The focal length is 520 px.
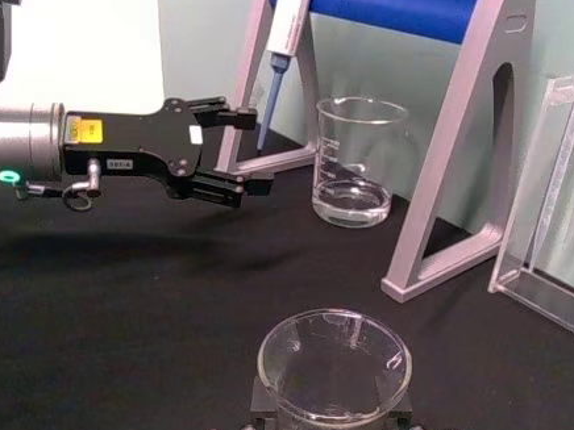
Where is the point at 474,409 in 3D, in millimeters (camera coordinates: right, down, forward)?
(123, 128, 330)

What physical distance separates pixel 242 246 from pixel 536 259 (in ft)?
0.929

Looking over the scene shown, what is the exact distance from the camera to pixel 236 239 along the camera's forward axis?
50.4cm

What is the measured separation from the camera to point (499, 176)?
0.471 m

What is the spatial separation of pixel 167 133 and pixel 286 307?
163 millimetres

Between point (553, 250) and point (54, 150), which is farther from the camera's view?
point (553, 250)

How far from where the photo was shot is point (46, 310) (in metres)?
0.399

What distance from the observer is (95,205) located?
555 millimetres

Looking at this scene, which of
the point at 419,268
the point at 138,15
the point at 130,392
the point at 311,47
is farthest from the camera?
the point at 138,15

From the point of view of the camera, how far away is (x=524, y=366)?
0.366 metres

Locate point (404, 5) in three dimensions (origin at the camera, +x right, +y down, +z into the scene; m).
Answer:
(0.097, -0.171, 0.425)

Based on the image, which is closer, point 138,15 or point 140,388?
point 140,388

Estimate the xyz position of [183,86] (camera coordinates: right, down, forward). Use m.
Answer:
(-0.201, -0.251, 1.026)

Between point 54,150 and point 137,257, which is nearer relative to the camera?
point 54,150

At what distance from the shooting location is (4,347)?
0.363 metres

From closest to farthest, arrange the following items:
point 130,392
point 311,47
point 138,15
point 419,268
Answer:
point 130,392, point 419,268, point 311,47, point 138,15

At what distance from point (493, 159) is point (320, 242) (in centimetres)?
17.8

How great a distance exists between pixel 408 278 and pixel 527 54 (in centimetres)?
19.8

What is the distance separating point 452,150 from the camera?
0.386 metres

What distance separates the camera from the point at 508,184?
1.535 feet

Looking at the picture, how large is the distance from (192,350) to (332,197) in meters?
0.232

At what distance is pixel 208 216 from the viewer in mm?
545

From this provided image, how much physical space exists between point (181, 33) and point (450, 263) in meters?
0.731
